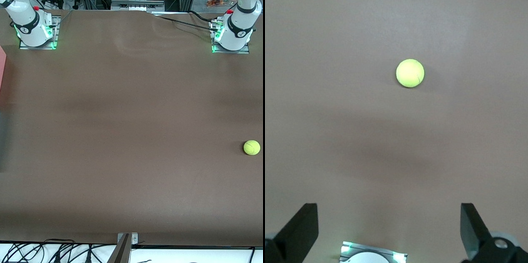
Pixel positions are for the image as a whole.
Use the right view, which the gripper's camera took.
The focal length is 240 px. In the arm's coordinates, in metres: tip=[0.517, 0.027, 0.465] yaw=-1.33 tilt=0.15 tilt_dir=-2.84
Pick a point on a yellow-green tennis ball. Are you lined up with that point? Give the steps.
Yellow-green tennis ball: pixel (410, 74)
Where the gripper would land: (399, 95)
Error right in the image ≈ 0.028 m
Error up in the image ≈ 0.059 m
Image right, in the arm's axes = (cos(yaw), sin(yaw)) = (cos(-1.33), sin(-1.33)) = (0.238, -0.971)
Image up, in the arm's axes = (-sin(yaw), cos(yaw)) = (0.971, 0.238)
Move = error right × image right + error up × image up = 0.028 × (0.238, -0.971) + 0.059 × (0.971, 0.238) = (0.064, -0.013) m
Target = tip + move = (0.517, 0.027) + (0.064, -0.013) = (0.581, 0.014) m
Distance to move = √(0.064² + (-0.013)²) = 0.065 m
Lined up (within 0.02 m)? 0.065 ≥ 0.02, so no
